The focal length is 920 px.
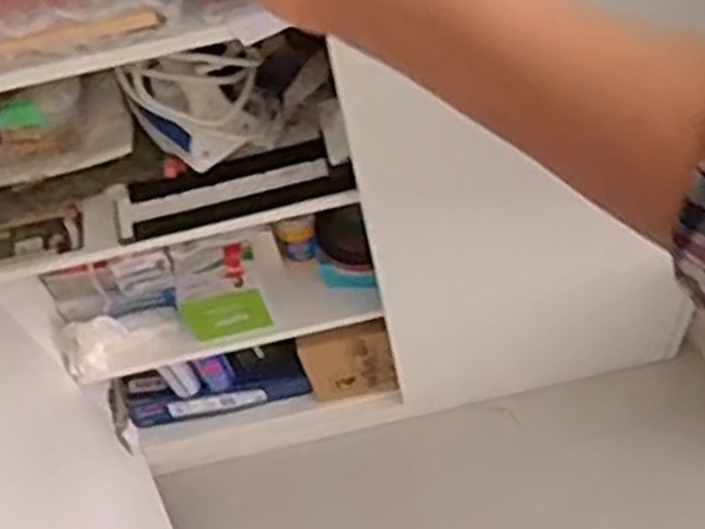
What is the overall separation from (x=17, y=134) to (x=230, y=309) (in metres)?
0.349

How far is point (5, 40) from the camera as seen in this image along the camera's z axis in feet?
2.450

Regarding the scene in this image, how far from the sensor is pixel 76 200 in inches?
40.49

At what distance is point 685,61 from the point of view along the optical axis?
32.3 centimetres

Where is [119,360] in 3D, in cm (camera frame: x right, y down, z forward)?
(-30.9, 12.7, 123.9)

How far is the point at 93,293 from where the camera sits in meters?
1.224

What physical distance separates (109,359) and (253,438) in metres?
0.352

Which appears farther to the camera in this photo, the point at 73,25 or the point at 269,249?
the point at 269,249

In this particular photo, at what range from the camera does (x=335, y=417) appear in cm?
150.1

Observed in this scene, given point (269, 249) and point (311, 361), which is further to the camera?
point (311, 361)

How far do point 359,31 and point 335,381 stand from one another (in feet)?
3.656

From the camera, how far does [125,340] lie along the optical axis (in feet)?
4.047

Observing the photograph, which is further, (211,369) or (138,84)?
(211,369)

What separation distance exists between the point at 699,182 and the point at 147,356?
1016 mm

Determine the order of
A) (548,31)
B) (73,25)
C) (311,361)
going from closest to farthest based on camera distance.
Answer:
(548,31) → (73,25) → (311,361)

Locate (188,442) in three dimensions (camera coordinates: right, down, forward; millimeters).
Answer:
(-259, 280, 1478)

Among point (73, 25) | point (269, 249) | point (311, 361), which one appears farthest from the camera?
point (311, 361)

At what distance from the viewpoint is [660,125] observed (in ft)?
1.045

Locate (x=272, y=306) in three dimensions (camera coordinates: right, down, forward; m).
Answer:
(-0.105, 0.055, 1.212)

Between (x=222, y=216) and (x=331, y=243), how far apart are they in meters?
0.237

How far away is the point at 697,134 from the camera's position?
0.314 meters

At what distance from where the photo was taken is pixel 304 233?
4.058 ft

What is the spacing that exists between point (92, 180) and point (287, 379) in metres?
0.525
